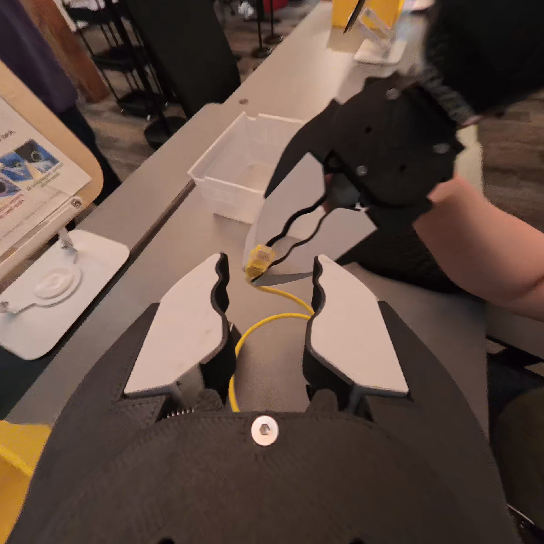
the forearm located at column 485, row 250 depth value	25.7 cm
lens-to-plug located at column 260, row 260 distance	14.7 cm
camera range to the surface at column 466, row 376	30.1 cm
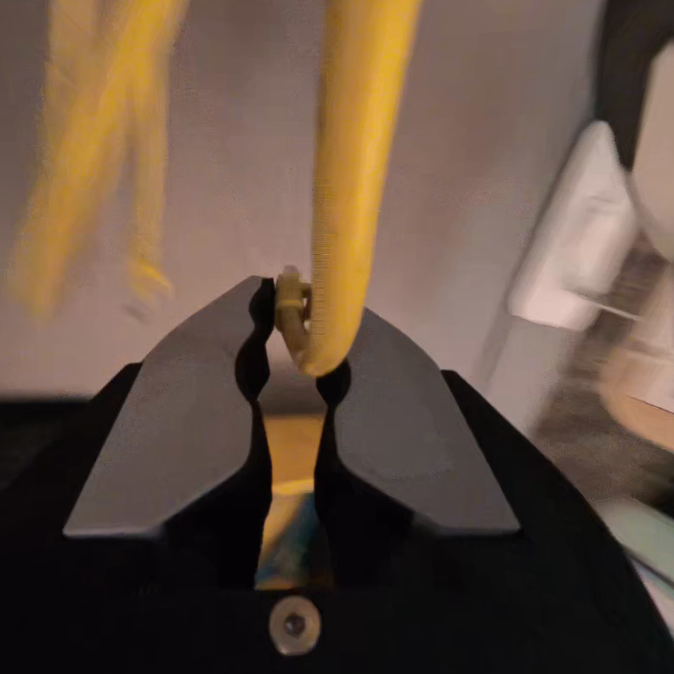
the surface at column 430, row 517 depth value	6.8 cm
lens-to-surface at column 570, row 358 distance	243.1 cm
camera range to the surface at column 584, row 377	262.1 cm
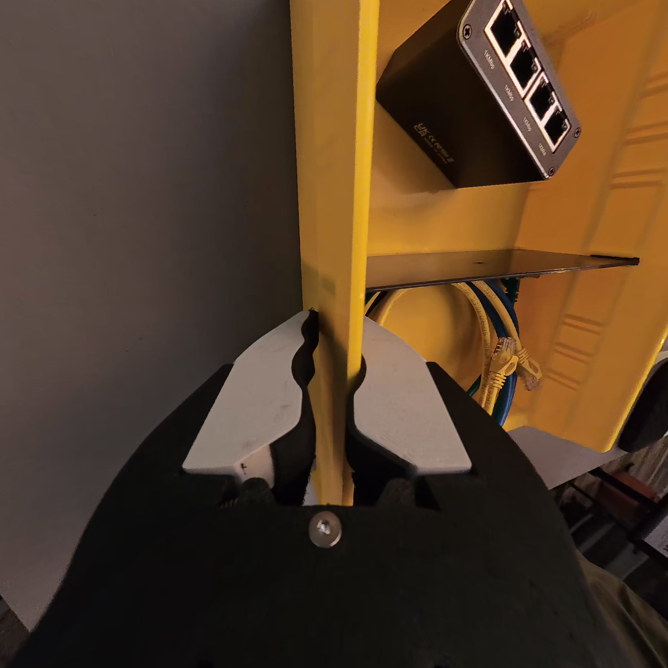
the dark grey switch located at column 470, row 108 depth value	12.6 cm
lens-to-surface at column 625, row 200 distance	17.3 cm
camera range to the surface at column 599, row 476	85.4 cm
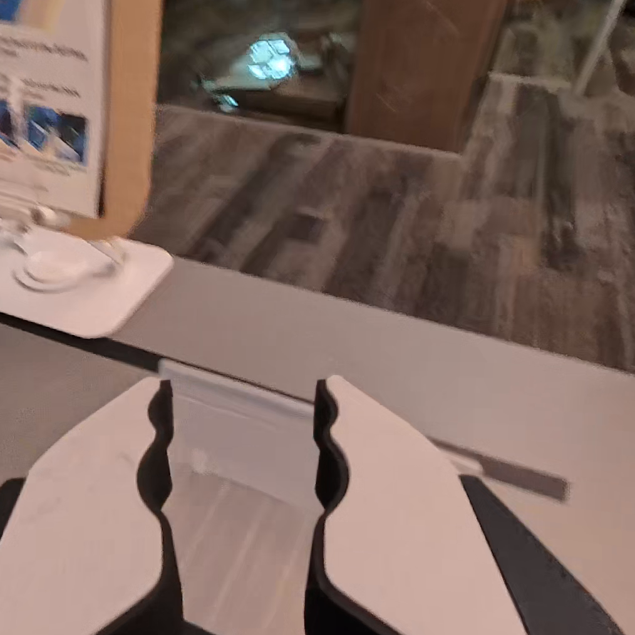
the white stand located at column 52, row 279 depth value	52.8 cm
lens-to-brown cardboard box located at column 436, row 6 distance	243.5 cm
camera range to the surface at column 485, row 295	187.0 cm
